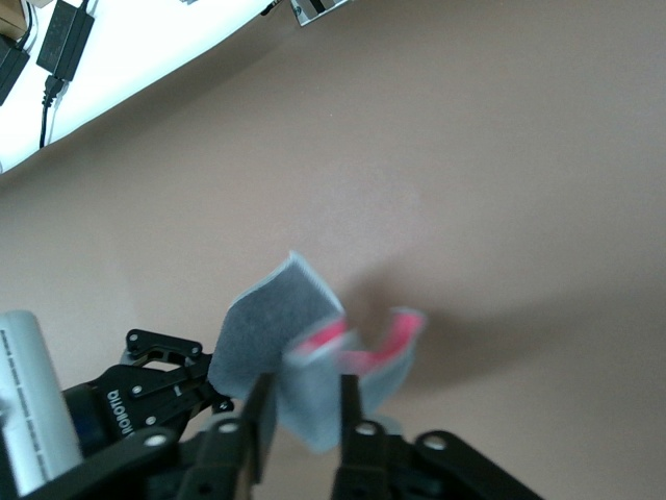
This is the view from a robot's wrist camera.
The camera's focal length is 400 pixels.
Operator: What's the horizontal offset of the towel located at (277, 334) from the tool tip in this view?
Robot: left by 0.8 inches
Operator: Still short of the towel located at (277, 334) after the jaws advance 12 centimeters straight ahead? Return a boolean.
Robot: false
